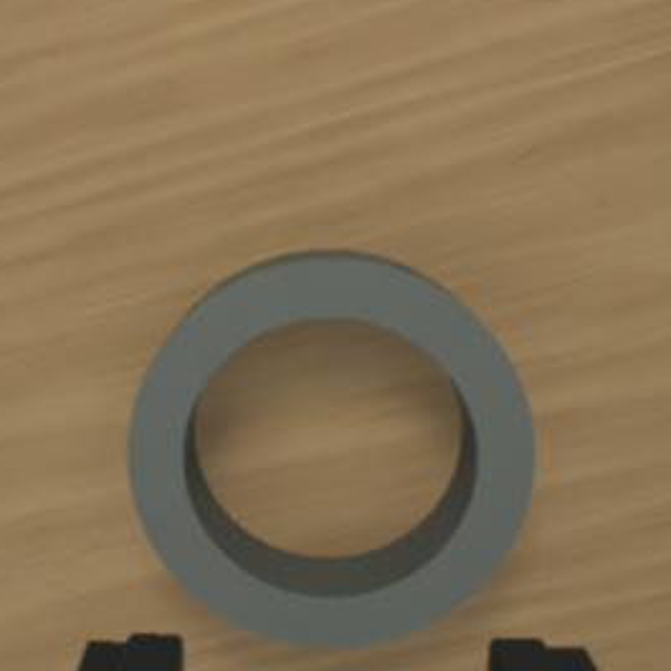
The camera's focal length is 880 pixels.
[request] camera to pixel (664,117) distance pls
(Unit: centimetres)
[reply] 23.7
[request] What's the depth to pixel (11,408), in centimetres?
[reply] 24.7
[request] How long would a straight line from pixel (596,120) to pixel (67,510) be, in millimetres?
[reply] 183
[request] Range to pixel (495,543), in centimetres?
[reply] 23.4
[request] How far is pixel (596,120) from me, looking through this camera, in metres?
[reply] 0.237
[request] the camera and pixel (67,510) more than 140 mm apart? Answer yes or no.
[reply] yes
